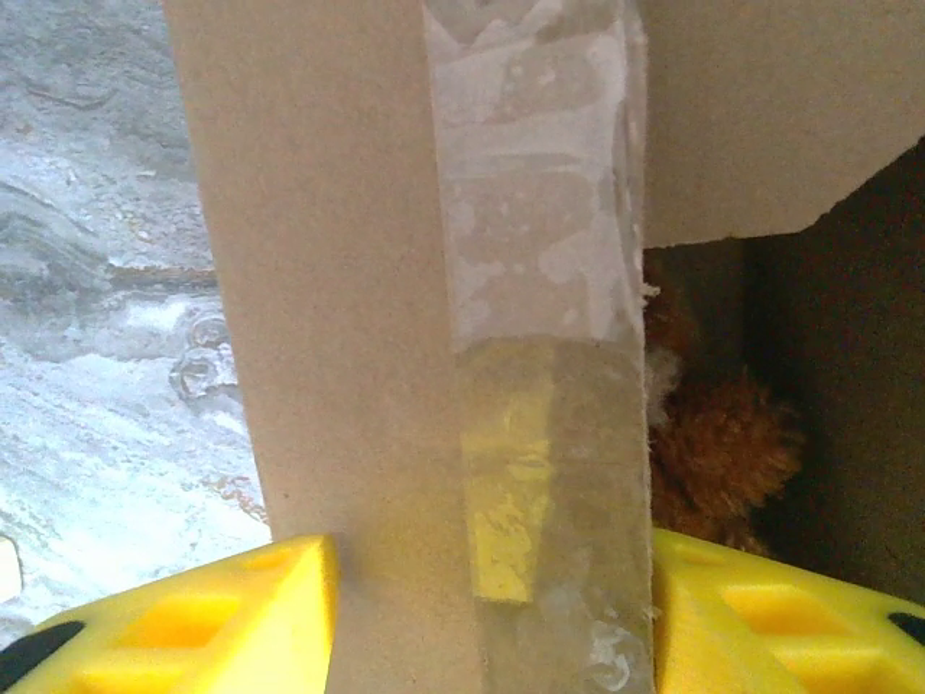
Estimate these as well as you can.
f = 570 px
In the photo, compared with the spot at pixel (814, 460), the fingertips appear lower.
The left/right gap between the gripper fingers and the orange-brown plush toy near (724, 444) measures 0.07 m to the right.
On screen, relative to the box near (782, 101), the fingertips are lower.
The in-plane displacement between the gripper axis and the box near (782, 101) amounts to 0.04 m to the right and 0.07 m up.
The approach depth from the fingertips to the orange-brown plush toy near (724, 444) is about 0.06 m.
